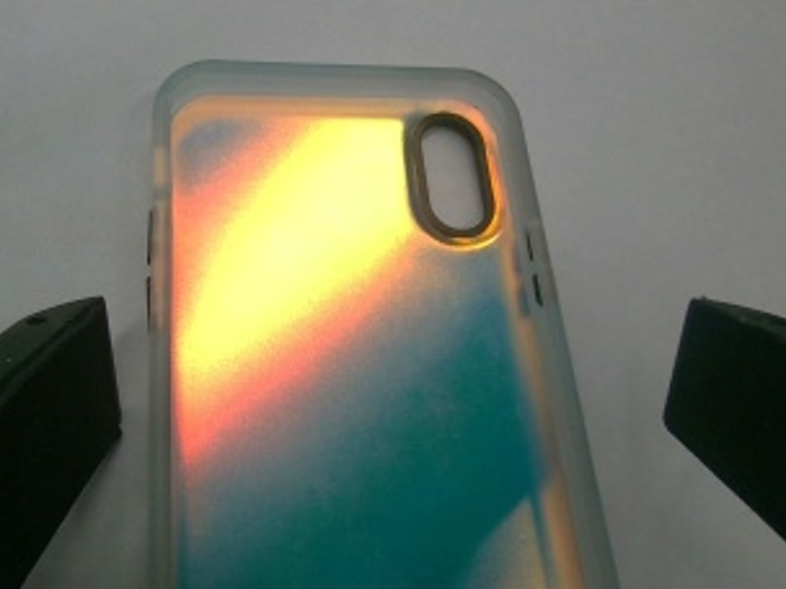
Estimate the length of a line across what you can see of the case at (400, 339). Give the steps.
Real span ≈ 8.2 cm
Endpoints: (151, 339), (564, 339)
Apparent span = 564 − 151 = 413 px
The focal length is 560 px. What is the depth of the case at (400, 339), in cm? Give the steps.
Distance = focal length × real span / apparent span = 560 × 8.2 / 413 = 11.1 cm
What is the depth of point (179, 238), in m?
0.108
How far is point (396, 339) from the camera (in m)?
0.109
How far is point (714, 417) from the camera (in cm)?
8.1
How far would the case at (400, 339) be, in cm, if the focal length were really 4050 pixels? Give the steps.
Distance = focal length × real span / apparent span = 4050 × 8.2 / 413 = 80.4 cm
